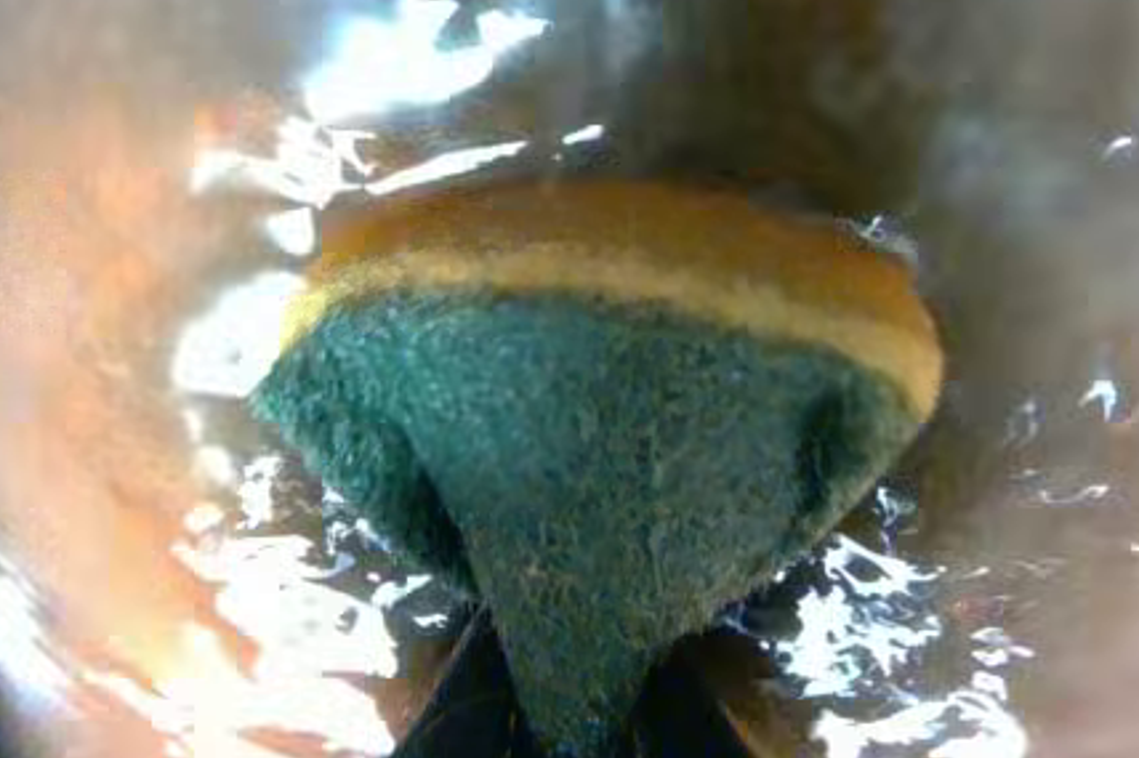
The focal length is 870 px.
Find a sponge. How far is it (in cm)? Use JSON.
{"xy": [605, 376], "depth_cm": 7.2}
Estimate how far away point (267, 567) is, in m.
0.105
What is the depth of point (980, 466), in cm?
8.9
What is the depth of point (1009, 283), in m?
0.083
